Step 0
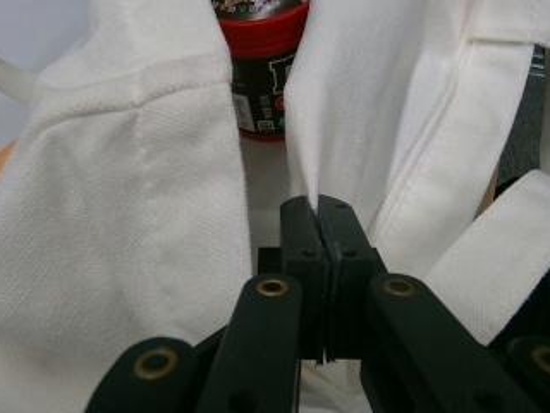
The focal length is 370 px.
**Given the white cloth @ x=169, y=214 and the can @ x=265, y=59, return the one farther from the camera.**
The can.

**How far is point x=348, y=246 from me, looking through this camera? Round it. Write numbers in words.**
Eight centimetres.

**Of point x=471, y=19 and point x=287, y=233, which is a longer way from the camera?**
Point x=471, y=19.

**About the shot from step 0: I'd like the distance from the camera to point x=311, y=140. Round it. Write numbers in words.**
Eleven centimetres.

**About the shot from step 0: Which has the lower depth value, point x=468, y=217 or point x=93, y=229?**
Point x=93, y=229.

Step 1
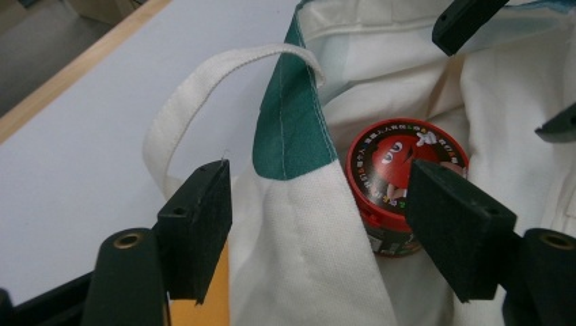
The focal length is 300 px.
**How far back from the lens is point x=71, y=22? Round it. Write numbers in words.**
One hundred sixty-two centimetres.

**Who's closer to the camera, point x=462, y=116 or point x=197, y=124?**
Point x=462, y=116.

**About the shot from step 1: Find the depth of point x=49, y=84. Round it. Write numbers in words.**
Forty centimetres.

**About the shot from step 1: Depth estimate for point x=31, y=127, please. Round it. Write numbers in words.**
Thirty-three centimetres.

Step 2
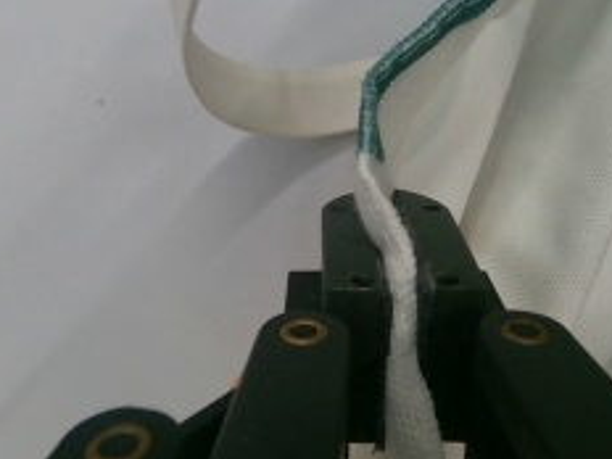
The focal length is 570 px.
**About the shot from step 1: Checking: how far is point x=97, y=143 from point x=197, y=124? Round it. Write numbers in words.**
Eleven centimetres.

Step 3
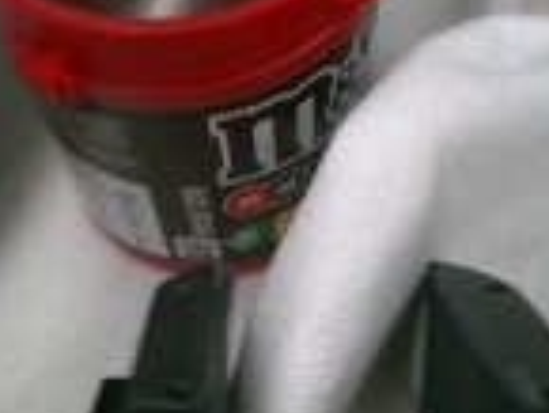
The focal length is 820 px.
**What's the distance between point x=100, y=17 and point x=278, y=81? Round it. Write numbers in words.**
Three centimetres.

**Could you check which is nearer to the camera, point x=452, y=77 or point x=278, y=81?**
Point x=452, y=77.

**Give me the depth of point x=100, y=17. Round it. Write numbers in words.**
Eleven centimetres.

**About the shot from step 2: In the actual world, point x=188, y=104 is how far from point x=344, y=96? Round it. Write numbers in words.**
Five centimetres.

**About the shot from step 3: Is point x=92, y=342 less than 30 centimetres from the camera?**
Yes.

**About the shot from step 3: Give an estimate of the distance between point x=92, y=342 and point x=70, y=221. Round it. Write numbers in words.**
Three centimetres.

